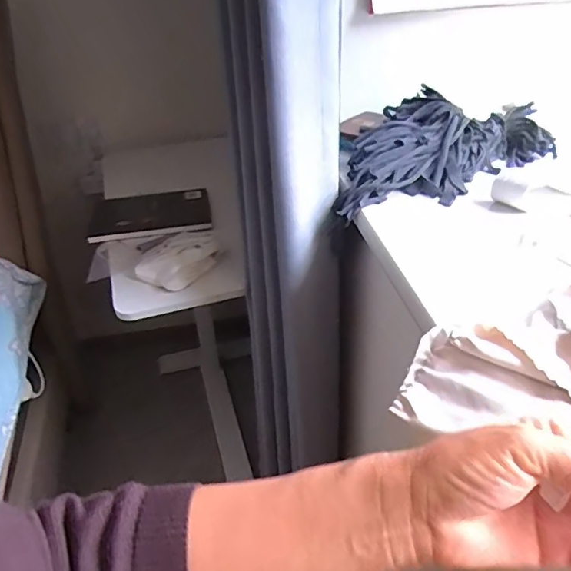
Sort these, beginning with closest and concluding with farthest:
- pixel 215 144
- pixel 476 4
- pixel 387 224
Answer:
pixel 387 224
pixel 476 4
pixel 215 144

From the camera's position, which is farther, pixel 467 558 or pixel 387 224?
pixel 387 224

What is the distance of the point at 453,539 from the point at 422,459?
0.04 meters

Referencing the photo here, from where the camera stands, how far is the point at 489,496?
24.7 cm

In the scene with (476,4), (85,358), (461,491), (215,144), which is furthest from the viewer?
(85,358)

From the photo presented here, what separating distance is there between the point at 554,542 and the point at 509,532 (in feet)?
0.09

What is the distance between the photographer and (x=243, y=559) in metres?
0.28

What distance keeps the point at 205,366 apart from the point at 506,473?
1541 millimetres

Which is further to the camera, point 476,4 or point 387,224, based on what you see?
point 476,4

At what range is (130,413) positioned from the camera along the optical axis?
168.9 centimetres

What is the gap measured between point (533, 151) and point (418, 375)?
0.51 metres

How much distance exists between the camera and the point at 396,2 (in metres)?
0.81

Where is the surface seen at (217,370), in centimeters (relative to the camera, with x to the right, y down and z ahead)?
(-22.8, 28.5, 172.6)

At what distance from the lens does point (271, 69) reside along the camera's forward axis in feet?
1.95

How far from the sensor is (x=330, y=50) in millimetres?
605

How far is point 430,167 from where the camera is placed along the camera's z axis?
713mm

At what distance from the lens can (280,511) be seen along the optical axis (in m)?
0.28

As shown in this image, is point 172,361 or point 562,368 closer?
point 562,368

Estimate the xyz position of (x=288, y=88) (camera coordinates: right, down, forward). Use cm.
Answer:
(0.3, -22.4, 58.7)

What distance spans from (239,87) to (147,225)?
1.526 feet

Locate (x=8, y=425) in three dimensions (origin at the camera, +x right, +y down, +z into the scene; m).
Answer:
(-0.531, 0.268, 0.981)

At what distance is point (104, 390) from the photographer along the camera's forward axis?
168.1cm

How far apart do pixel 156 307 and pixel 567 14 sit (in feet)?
2.77
